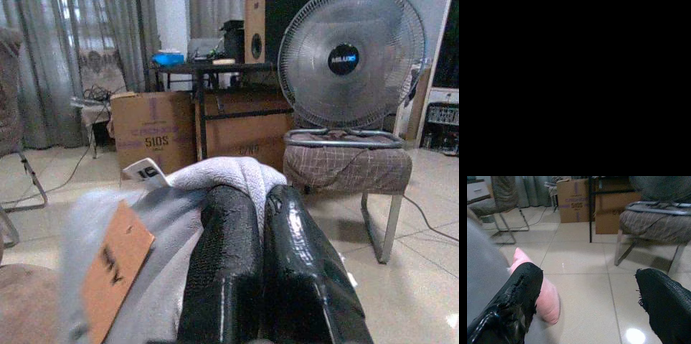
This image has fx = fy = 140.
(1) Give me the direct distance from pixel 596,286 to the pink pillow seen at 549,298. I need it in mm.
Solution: 330 millimetres
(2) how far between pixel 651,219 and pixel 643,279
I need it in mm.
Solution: 782 millimetres
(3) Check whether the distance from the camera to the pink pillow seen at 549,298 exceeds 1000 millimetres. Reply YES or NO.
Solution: NO
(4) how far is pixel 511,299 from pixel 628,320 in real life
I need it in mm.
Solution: 773 millimetres
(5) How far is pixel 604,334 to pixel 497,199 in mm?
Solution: 1372 millimetres
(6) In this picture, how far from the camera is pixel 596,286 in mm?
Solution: 918 millimetres
